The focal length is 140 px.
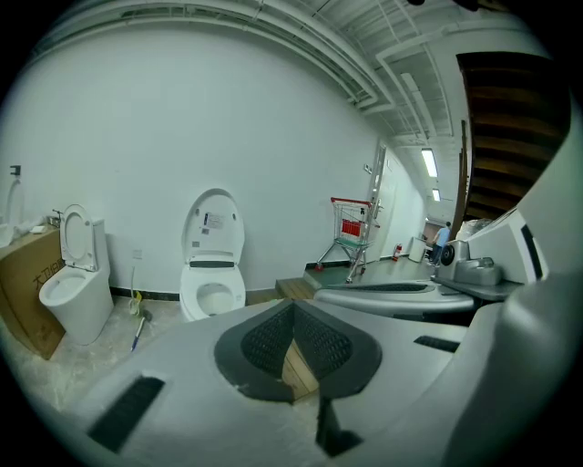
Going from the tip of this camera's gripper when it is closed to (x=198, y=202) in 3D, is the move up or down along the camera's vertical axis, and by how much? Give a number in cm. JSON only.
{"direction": "up", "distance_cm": 25.4}

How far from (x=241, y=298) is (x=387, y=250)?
313.4 cm

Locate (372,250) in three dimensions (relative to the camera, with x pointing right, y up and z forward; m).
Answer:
(1.463, -0.338, 2.282)

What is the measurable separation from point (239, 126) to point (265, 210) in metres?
0.708

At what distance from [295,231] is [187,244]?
93.5 cm

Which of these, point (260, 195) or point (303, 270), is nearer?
point (260, 195)

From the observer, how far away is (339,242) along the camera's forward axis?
160.3 cm

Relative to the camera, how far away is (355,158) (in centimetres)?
155.6

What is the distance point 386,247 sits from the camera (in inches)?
103.70

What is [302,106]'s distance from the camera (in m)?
1.055

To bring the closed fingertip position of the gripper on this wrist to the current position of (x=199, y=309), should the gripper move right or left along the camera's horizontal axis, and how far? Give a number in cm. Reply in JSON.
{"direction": "left", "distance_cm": 46.0}

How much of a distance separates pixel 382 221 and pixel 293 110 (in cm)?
221.2

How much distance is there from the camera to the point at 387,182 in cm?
205.2

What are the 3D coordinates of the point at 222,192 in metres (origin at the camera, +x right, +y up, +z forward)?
(-0.492, 0.279, 0.907)

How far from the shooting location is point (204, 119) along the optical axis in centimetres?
72.7

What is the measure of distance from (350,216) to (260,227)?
1.033m

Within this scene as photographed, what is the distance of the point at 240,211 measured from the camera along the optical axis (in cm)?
99.4

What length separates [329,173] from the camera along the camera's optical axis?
1398mm

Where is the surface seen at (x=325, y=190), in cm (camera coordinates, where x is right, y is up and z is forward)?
(36.7, 44.8, 142.2)

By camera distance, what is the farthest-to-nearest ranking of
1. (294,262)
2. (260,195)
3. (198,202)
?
1. (294,262)
2. (260,195)
3. (198,202)

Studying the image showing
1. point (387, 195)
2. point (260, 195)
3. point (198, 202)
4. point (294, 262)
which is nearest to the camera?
point (198, 202)

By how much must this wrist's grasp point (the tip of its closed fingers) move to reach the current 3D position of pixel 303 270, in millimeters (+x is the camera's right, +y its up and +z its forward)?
(133, -394, 1441)

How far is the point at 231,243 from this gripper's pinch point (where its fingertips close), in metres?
0.971

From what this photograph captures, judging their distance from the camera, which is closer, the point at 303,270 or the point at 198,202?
the point at 198,202

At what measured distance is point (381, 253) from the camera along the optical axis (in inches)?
99.78

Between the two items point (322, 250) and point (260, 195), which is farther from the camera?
point (322, 250)

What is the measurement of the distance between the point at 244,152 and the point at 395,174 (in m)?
2.727
